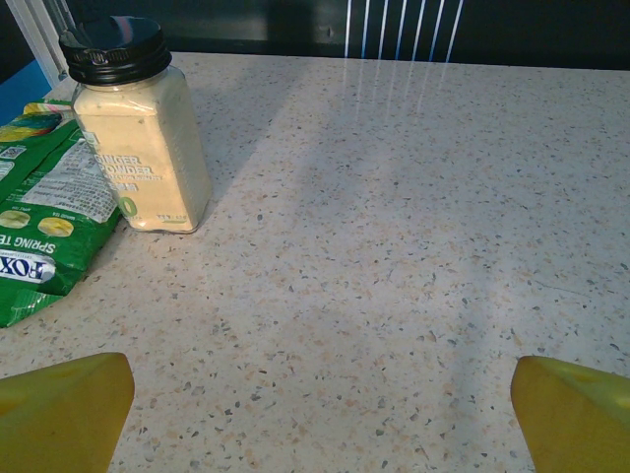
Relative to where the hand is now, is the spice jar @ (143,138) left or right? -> left
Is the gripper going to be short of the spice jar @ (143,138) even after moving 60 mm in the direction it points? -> yes
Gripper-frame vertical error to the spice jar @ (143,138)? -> 33 mm up
